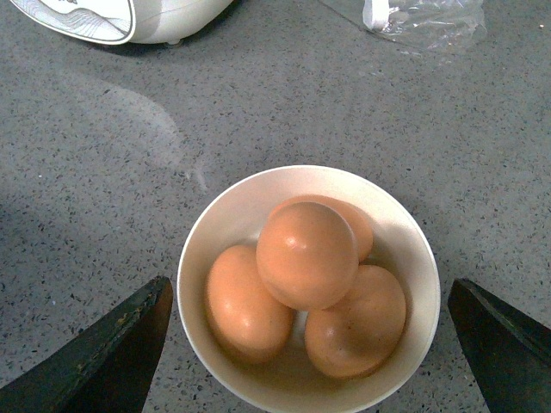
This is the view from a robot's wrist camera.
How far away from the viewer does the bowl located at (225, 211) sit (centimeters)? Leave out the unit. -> 17.4
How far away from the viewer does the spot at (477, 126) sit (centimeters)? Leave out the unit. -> 25.8
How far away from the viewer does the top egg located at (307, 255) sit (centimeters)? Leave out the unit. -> 12.3
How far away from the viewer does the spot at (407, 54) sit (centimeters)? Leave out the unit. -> 30.3
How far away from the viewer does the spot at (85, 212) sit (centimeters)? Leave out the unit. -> 22.4
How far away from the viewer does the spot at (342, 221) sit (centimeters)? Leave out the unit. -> 13.2
